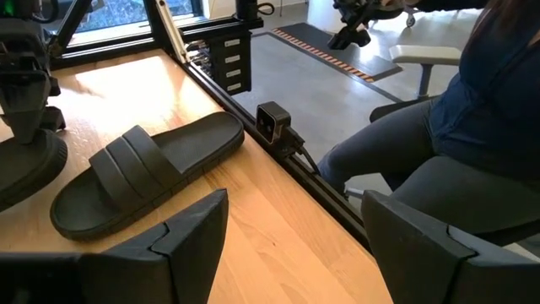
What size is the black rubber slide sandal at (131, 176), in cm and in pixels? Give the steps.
Actual span ≈ 23.7 cm
Edges: (57, 228), (223, 112)
Apparent span = √((223 − 57)² + (228 − 112)²) = 203 px
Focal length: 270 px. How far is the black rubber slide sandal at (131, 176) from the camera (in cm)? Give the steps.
Depth = focal length × actual span / apparent span = 270 × 23.7 / 203 = 31.5 cm
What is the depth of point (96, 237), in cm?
27.9
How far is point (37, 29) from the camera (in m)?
0.296
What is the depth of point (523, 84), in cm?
36.8
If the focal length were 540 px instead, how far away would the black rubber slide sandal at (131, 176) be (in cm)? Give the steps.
Depth = focal length × actual span / apparent span = 540 × 23.7 / 203 = 63.0 cm
